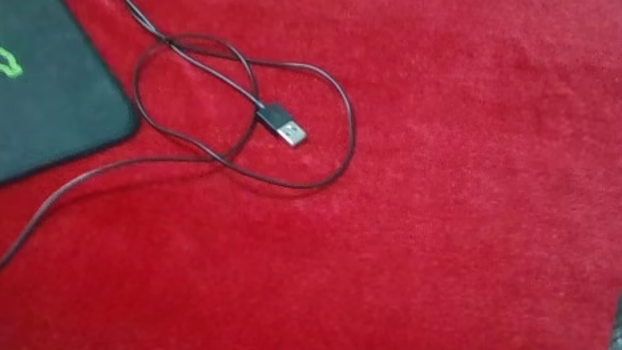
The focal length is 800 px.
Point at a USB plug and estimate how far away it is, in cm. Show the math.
Location: (274, 116)
Endpoints: (264, 107), (300, 143)
Size in the image = sqrt((300 - 264)**2 + (143 - 107)**2) = 51 px
Physical size ~ 3.1 cm
Distance = focal length * physical size / size in the image = 800 * 3.1 / 51 = 48.6 cm
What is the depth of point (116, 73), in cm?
48.7
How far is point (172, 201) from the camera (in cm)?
43.0
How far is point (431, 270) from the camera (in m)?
0.417
